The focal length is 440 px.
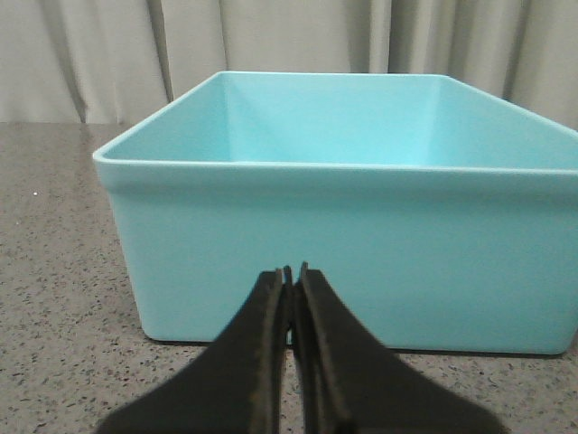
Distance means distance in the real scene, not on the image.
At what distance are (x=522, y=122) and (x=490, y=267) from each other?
5.33 inches

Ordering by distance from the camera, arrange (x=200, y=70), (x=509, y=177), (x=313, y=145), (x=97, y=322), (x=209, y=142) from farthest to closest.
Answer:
1. (x=200, y=70)
2. (x=313, y=145)
3. (x=209, y=142)
4. (x=97, y=322)
5. (x=509, y=177)

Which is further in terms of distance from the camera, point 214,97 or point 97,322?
point 214,97

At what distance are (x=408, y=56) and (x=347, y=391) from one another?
65.7 cm

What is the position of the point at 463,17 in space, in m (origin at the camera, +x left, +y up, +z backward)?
(-0.251, 0.259, -0.645)

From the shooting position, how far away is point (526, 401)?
19.8cm

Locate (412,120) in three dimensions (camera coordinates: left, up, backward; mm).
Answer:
(-130, 81, -473)

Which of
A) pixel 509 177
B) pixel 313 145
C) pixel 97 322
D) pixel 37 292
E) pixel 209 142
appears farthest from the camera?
pixel 313 145

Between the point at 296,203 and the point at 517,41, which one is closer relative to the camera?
the point at 296,203

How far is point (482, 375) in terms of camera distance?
212 mm

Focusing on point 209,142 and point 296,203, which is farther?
point 209,142

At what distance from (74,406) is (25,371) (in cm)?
3.8

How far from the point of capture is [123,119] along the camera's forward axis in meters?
0.68

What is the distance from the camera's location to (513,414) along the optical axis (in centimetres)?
19.2

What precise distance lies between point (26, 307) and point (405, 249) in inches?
8.51

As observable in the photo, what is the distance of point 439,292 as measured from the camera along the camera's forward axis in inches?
8.16

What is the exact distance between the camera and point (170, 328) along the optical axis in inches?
8.80

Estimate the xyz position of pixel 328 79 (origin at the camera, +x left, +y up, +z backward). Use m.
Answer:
(-0.040, 0.122, -0.461)

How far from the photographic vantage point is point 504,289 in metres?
0.20

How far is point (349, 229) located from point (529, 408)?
0.363 feet

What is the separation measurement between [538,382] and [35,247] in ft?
1.07

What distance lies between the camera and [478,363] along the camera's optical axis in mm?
220

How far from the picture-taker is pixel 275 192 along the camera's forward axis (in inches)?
7.33
